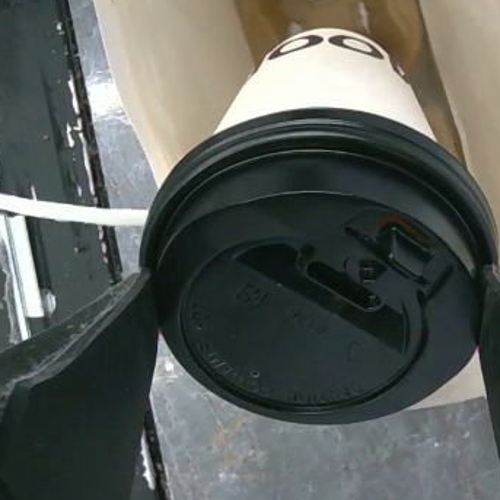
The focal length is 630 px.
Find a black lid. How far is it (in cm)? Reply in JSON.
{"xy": [318, 245], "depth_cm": 13.2}
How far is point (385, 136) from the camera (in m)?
0.133
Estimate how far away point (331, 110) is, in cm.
13.5
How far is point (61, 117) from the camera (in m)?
0.430
